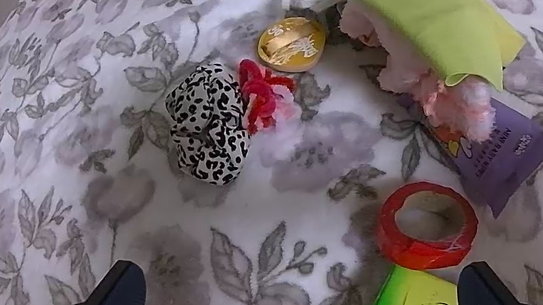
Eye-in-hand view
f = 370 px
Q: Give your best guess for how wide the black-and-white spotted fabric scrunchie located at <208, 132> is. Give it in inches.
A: I'd say 1.9 inches.
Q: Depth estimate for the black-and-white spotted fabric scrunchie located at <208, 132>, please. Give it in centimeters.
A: 23.0 centimeters, roughly.
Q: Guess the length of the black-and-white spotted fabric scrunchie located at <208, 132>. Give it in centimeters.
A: Somewhere around 8.1 centimeters.
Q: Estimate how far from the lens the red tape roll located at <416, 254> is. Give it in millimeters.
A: Approximately 176 millimeters.
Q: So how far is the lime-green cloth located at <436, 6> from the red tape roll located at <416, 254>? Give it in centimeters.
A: Looks like 12.4 centimeters.
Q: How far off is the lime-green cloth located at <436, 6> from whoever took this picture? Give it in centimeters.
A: The camera is 16.3 centimeters from the lime-green cloth located at <436, 6>.
